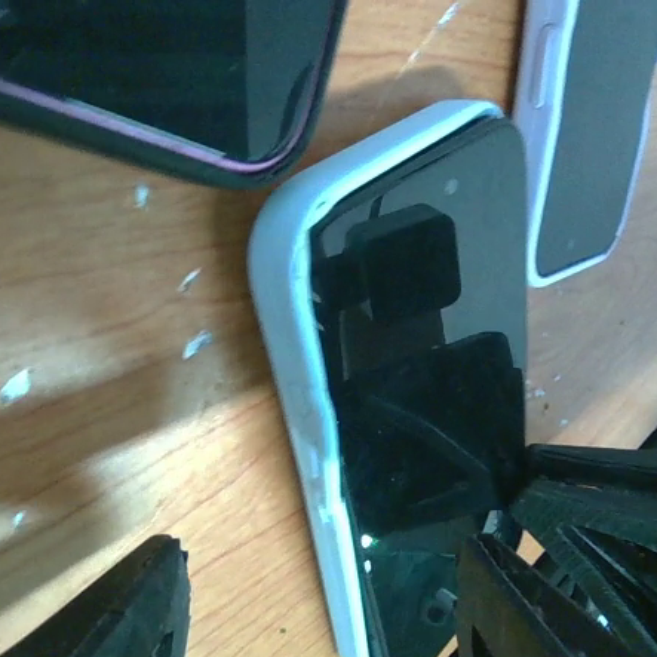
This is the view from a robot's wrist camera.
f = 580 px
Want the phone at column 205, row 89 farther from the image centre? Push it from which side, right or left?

Right.

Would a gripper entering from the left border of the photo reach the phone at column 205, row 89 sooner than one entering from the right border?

Yes.

